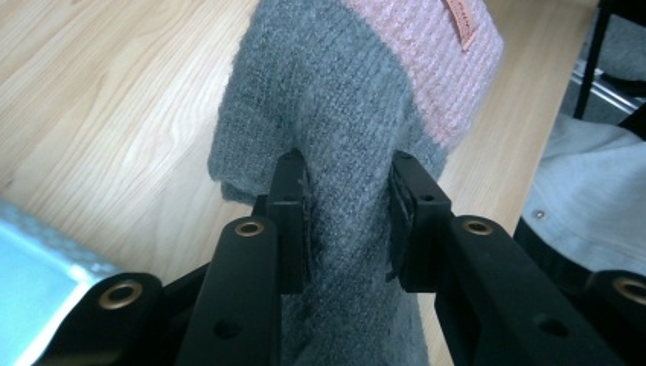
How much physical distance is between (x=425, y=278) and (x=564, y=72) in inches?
13.63

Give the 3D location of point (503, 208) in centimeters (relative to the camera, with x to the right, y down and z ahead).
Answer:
(15.3, 2.2, 27.6)

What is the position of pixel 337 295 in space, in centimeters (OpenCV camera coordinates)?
(0.4, 3.1, 9.2)

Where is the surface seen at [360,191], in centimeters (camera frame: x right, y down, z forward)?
(1.1, 0.2, 9.2)

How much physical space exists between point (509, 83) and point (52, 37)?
0.401 meters

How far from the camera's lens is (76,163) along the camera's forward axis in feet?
0.801

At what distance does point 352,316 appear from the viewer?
0.303 ft

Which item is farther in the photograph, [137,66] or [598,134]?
[598,134]

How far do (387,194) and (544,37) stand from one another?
34.6 cm

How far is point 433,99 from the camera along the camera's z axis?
110 mm

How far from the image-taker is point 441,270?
79 mm

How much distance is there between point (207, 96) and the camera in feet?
0.889

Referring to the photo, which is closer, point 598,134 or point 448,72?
point 448,72

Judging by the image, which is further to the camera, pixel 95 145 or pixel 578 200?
pixel 578 200

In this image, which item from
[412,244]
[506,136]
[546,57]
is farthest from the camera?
[546,57]

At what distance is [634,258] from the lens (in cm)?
26.0

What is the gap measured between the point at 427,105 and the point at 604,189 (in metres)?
0.285

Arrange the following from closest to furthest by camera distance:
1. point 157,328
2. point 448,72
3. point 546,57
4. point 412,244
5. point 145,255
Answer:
point 157,328, point 412,244, point 448,72, point 145,255, point 546,57

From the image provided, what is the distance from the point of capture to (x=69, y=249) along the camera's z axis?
18.6 centimetres

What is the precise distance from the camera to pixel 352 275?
92 millimetres

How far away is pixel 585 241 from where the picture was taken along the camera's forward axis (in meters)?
0.276

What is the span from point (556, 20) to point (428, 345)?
34.5 centimetres

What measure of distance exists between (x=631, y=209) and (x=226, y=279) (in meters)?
0.357
